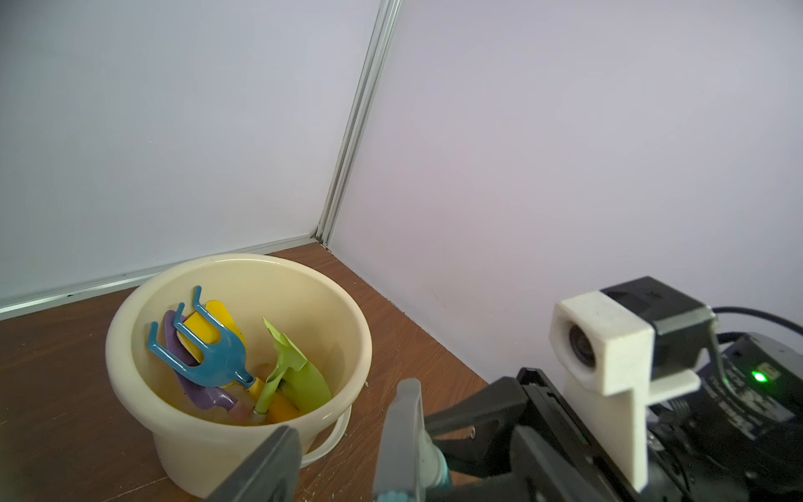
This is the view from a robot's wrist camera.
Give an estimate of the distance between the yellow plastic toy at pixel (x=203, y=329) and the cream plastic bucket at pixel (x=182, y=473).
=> 4.9 in.
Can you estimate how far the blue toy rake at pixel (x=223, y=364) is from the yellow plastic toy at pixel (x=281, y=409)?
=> 3.1 in.
